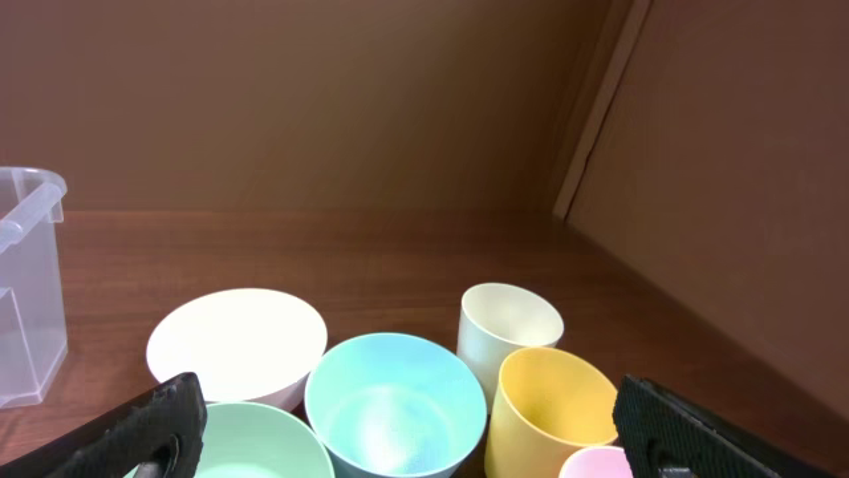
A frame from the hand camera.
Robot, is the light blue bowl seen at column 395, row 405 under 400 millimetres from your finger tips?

Yes.

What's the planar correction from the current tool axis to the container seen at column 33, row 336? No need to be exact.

The in-plane displacement from the gripper axis to the container seen at column 33, row 336 amounts to 25 centimetres left and 10 centimetres down.

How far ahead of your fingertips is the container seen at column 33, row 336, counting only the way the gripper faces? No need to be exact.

Roughly 15 centimetres ahead of the tips.

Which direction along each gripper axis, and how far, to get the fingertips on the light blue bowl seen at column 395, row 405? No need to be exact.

Go 2 centimetres left, 18 centimetres down and 18 centimetres forward.

